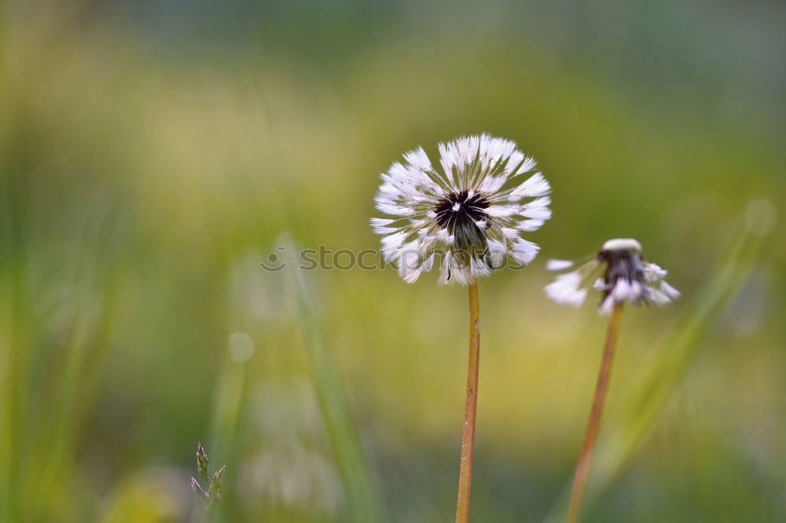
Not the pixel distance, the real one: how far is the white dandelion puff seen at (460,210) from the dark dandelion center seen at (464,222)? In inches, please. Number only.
0.1
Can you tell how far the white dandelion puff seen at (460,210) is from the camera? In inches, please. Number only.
8.8
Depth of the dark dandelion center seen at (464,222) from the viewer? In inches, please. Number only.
8.8
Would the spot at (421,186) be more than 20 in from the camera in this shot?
no
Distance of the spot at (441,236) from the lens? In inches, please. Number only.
8.7
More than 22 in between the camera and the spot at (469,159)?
no
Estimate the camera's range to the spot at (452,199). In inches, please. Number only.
8.9
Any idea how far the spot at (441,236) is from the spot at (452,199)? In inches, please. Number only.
0.4
